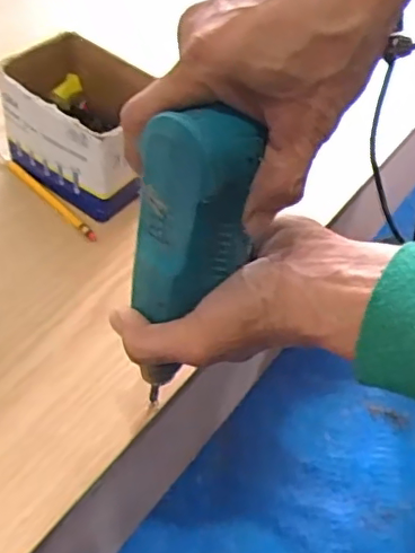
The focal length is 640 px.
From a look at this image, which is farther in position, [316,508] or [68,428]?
[316,508]

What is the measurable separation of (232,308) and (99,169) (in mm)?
241

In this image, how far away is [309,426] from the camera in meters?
0.669

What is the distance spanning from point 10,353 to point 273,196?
27.8cm

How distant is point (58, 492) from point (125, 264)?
197 mm

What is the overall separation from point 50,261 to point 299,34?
0.337 m

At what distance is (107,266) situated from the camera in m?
0.561

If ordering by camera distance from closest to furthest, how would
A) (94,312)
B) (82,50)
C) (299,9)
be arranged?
(299,9)
(94,312)
(82,50)

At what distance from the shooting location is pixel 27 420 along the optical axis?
0.472 meters

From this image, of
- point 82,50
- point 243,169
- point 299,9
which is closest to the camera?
point 299,9

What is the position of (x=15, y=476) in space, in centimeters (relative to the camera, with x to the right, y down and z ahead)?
(-12.9, 13.3, 45.0)

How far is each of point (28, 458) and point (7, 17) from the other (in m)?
0.628

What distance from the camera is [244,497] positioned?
0.617 meters

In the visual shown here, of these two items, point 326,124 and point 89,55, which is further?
point 89,55

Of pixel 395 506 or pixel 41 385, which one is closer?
pixel 41 385

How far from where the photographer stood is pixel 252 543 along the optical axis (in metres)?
0.591

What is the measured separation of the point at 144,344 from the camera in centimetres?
36.8

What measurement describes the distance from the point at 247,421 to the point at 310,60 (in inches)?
17.69

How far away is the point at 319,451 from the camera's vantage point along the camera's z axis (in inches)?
25.75

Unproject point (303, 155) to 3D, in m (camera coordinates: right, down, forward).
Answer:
(0.047, -0.059, 0.310)

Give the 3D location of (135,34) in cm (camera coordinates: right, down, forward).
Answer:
(-12.8, -43.1, 112.2)

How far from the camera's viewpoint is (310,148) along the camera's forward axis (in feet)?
1.011

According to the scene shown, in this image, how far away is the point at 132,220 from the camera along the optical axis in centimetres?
58.8
